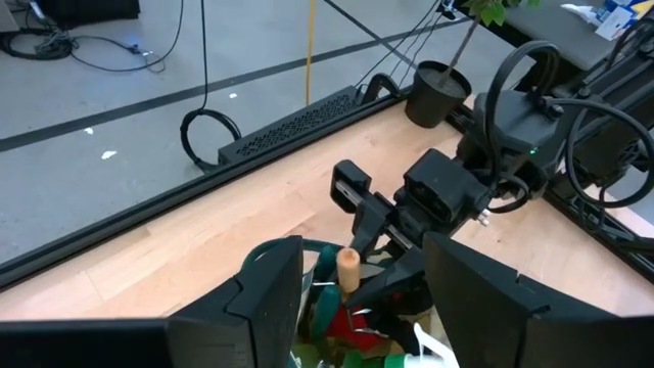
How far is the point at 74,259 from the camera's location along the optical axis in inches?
14.54

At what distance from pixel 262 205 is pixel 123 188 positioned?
1.16 m

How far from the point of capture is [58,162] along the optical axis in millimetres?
1362

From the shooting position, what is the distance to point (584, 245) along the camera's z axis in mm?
621

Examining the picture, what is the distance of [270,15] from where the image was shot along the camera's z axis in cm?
266.9

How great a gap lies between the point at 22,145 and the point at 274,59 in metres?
1.47

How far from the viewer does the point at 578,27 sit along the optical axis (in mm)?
1014

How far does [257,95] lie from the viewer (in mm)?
1986

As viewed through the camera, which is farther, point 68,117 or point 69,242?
point 68,117

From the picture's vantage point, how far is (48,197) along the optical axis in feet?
4.13

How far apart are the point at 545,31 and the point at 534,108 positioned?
854 millimetres

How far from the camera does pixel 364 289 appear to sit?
260 millimetres

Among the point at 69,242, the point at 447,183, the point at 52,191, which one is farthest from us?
the point at 52,191

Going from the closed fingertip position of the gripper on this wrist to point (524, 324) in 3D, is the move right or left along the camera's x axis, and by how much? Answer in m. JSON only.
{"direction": "right", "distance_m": 0.024}

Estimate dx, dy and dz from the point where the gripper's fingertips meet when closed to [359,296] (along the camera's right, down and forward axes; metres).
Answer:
(0.013, 0.066, 0.148)

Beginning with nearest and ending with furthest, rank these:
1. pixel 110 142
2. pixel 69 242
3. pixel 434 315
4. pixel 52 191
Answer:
pixel 434 315, pixel 69 242, pixel 52 191, pixel 110 142

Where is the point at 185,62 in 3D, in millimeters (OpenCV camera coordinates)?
(-869, -752, 1983)

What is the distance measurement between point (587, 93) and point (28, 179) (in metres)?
1.73

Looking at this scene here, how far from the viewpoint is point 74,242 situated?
36.3 cm

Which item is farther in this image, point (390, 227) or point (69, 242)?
point (69, 242)

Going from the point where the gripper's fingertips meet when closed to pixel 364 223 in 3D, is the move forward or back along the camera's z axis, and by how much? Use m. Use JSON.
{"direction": "forward", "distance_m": 0.178}

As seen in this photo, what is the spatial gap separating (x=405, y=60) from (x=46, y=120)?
247.1 cm

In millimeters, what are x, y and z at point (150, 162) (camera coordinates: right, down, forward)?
(-804, -114, 1480)

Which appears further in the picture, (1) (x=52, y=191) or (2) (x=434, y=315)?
(1) (x=52, y=191)

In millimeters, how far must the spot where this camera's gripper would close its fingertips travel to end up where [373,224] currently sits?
178

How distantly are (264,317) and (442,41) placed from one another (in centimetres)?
366.8

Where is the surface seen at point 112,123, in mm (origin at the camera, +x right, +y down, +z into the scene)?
(-1029, -306, 1558)
